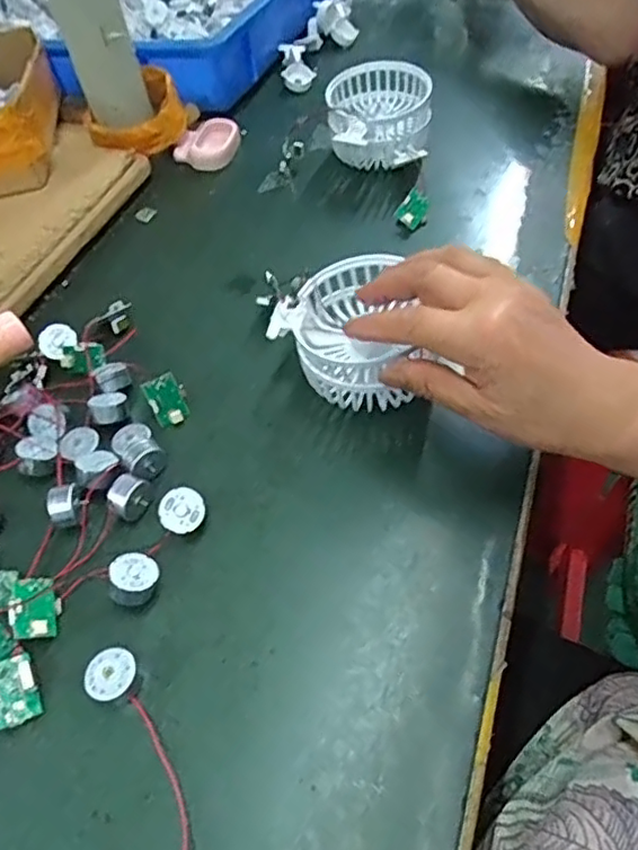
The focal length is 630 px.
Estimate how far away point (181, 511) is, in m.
0.341
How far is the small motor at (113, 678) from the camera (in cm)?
29.8
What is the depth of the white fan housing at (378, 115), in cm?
56.1
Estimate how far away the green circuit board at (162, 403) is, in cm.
40.3
